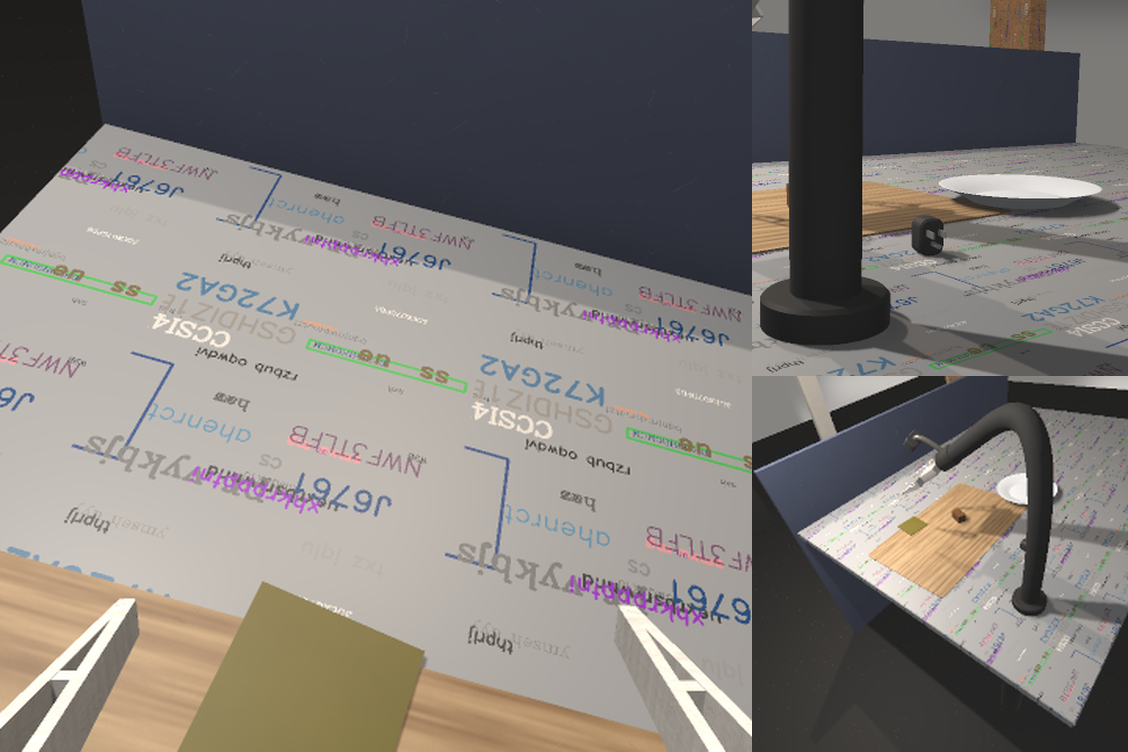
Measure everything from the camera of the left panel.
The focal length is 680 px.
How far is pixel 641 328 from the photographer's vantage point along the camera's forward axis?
0.49 metres

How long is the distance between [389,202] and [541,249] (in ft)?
0.40

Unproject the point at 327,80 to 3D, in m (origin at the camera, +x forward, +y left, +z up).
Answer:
(0.494, 0.036, 0.214)

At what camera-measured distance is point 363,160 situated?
0.54m

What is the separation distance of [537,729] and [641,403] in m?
0.22

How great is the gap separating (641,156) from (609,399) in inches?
7.02

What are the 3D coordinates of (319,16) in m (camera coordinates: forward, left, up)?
(0.462, 0.039, 0.243)

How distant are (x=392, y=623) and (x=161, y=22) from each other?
17.23 inches

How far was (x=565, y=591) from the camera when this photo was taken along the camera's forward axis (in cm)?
35.4

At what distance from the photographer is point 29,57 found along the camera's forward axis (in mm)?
1995

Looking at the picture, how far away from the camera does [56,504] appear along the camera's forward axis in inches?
13.39

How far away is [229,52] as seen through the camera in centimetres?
49.5

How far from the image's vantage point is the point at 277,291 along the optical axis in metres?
0.46

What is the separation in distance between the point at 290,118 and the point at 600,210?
9.72 inches

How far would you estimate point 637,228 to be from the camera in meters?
0.53

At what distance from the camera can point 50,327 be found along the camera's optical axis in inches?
16.14

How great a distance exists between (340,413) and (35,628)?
188mm

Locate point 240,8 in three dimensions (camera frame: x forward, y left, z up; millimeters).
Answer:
(470, 93, 253)
